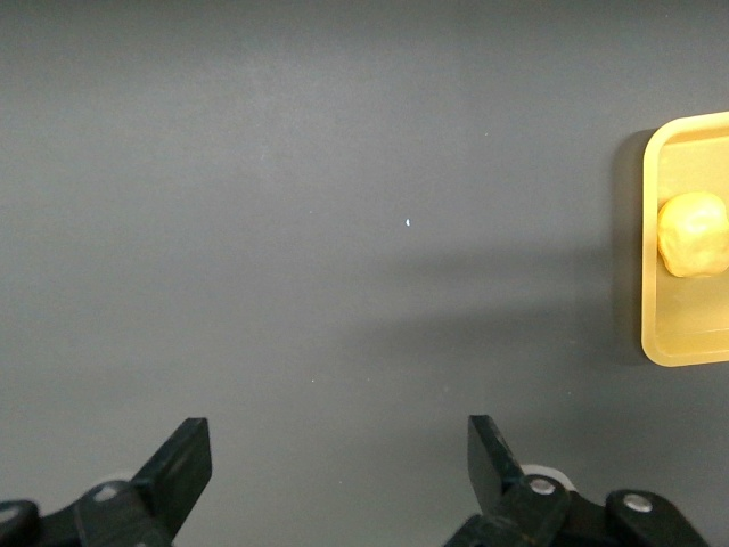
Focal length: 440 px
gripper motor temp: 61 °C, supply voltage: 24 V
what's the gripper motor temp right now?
61 °C
Quick one: depth of the tray seen at <685, 331>? A rough figure will do.
About 494 millimetres
What's the z-distance of the spot at <172, 418> from the camera? A rough figure will do.
About 542 millimetres
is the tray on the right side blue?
No, the tray on the right is yellow.
What's the distance to the spot at <332, 443> from the camera position? A rough figure will do.
About 543 millimetres
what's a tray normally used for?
A tray is normally used for holding or carrying items.
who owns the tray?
can't tell from the photo
